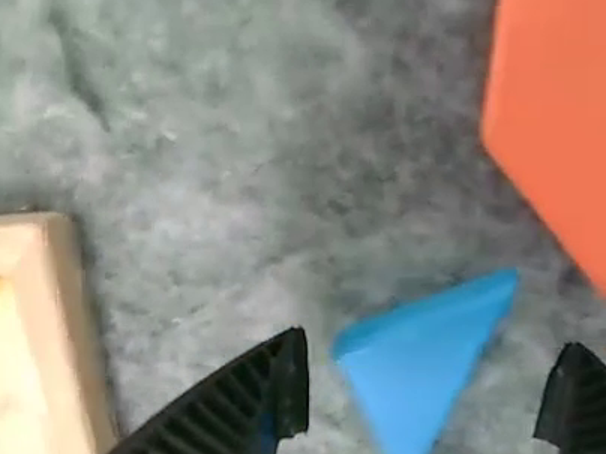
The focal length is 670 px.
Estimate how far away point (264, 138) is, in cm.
12.5
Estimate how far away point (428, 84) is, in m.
0.117
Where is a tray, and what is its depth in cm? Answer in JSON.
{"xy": [68, 315], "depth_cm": 13.2}
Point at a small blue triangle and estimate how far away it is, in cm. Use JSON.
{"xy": [425, 370], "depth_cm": 12.4}
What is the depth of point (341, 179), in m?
0.124
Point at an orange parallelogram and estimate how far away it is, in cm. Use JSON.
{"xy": [572, 75], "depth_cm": 10.6}
